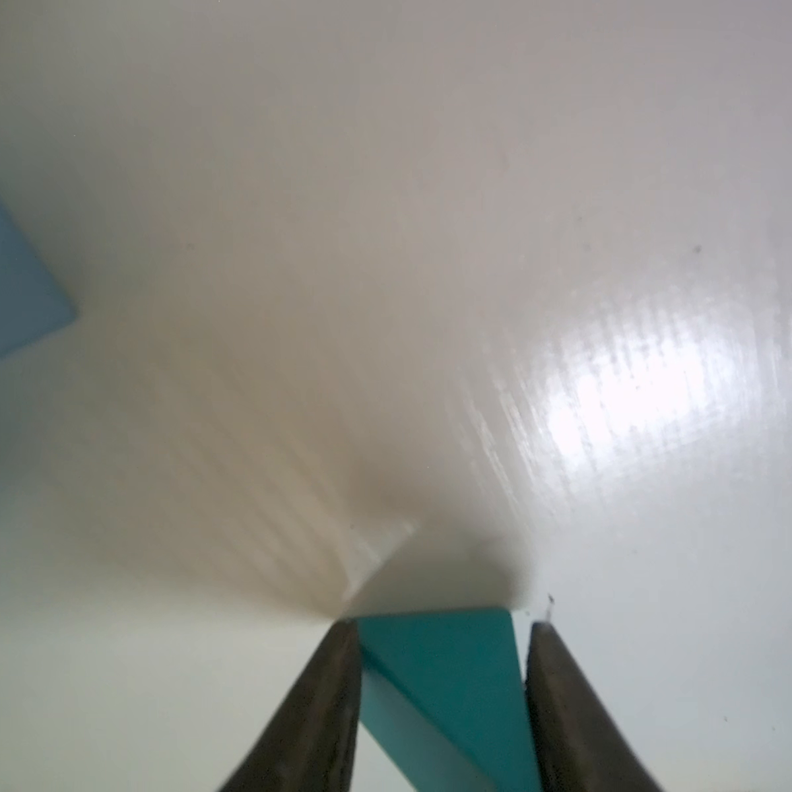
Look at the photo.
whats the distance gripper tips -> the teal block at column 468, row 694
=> approx. 0.6 in
